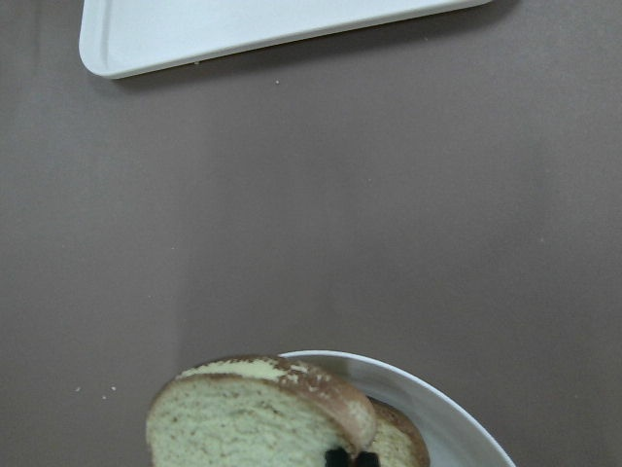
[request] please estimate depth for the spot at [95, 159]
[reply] ~32 centimetres
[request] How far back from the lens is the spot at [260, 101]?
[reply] ~29 centimetres
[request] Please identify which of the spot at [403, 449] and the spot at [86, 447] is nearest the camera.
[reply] the spot at [403, 449]
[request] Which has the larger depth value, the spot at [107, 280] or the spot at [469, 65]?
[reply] the spot at [107, 280]
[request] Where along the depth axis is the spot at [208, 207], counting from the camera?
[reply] ~28 centimetres
